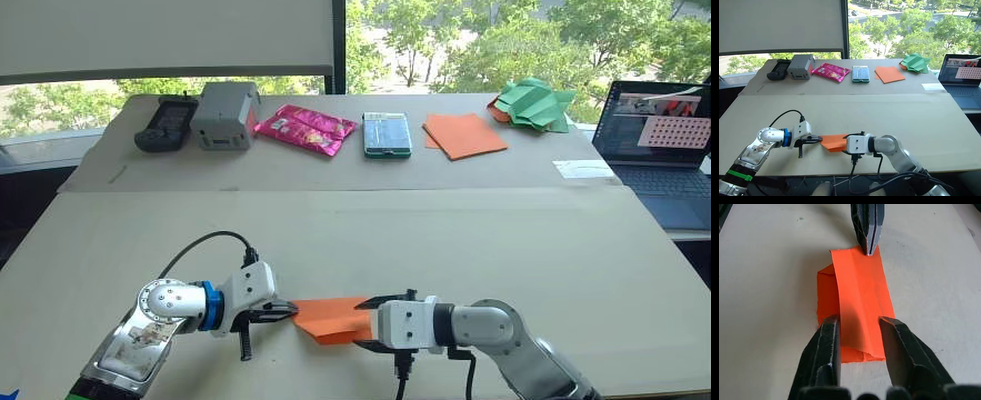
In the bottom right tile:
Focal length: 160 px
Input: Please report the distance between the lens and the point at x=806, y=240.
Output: 6.9 inches
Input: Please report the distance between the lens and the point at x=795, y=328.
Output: 5.0 inches
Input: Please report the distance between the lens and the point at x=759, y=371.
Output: 4.3 inches
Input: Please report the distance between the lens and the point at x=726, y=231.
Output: 5.9 inches
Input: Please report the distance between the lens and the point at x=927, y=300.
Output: 7.2 inches
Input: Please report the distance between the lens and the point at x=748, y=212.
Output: 6.6 inches
